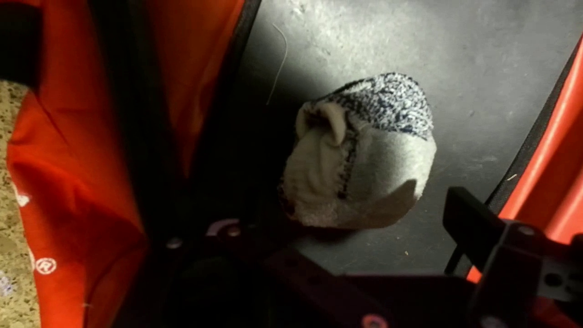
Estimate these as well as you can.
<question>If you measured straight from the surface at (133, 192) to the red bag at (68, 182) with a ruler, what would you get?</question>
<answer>Approximately 5.4 centimetres.</answer>
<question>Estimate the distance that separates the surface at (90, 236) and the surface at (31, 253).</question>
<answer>It comes to 2.5 centimetres.</answer>
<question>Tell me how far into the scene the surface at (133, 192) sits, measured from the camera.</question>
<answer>Roughly 13.2 centimetres.</answer>
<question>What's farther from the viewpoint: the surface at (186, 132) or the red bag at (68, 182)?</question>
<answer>That's the surface at (186, 132).</answer>
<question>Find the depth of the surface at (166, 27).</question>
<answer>I'd say 15.8 centimetres.</answer>
